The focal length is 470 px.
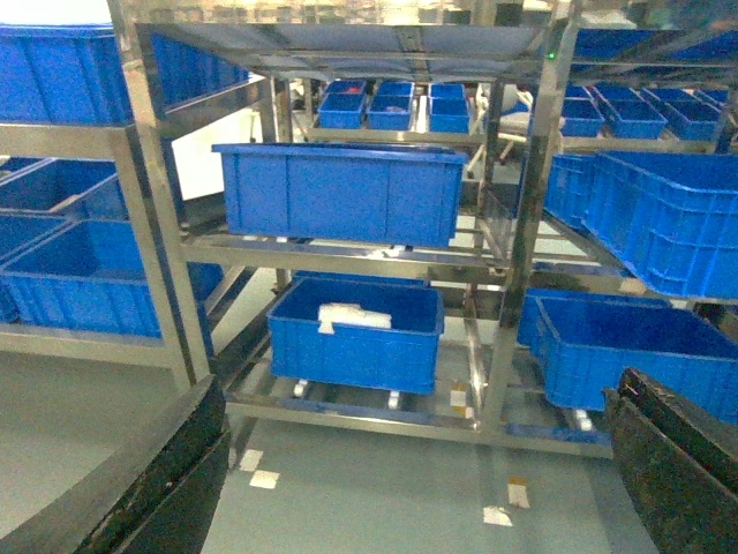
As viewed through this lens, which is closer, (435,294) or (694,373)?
(694,373)

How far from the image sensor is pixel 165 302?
1.010 m

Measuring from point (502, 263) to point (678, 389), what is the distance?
0.586m

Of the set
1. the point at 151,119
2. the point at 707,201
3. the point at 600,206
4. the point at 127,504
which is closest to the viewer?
the point at 127,504

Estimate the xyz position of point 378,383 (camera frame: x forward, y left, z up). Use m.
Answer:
(1.152, 0.002, -0.235)

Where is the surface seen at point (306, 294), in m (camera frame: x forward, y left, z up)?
(1.397, 0.219, -0.019)

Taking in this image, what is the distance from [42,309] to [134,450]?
4.351ft

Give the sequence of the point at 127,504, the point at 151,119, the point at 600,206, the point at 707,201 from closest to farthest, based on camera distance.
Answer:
the point at 127,504, the point at 707,201, the point at 151,119, the point at 600,206

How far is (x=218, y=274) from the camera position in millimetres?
1351

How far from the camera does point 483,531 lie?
1.128 m

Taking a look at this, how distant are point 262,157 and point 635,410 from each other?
0.868 meters

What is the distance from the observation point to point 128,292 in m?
1.074

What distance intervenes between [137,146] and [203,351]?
1.470 feet

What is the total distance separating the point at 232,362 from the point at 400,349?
461 mm

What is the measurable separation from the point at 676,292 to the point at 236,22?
78.2 centimetres

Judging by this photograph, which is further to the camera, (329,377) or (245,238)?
(329,377)

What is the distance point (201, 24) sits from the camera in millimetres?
726

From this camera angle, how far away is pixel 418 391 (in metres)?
1.139

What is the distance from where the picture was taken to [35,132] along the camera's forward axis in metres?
0.847

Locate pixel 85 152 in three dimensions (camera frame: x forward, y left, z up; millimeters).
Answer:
(852, 540, 250)

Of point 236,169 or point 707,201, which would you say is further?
point 236,169

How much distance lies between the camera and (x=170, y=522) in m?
0.076

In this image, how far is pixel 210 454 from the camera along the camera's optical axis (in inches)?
3.45
